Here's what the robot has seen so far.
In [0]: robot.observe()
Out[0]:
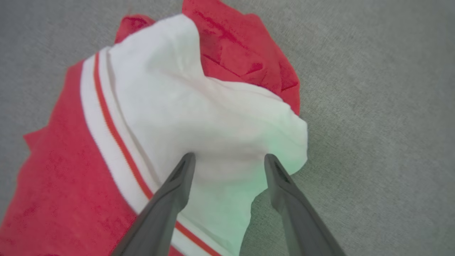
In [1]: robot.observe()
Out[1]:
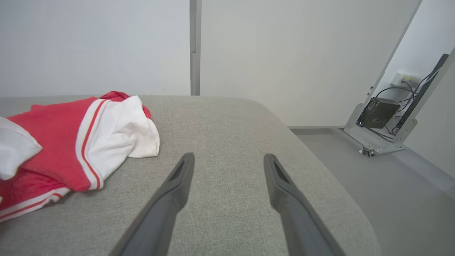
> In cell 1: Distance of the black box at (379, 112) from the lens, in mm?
1171mm
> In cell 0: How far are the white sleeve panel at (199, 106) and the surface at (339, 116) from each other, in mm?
122mm
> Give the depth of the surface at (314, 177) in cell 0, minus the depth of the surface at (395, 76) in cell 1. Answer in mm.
-963mm
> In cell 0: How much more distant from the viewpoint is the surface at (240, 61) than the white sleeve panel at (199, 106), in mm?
21mm
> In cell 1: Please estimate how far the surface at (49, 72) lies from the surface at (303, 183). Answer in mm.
804mm
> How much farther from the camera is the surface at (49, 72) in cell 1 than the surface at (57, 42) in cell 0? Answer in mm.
411mm
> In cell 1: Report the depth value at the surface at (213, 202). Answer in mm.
234mm
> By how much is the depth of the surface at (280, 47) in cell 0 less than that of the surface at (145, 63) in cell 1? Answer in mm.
459mm
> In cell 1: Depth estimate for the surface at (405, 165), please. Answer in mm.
1039mm
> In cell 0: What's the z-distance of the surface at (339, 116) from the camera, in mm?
148mm
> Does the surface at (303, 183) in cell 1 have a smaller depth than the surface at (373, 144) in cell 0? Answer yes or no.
No
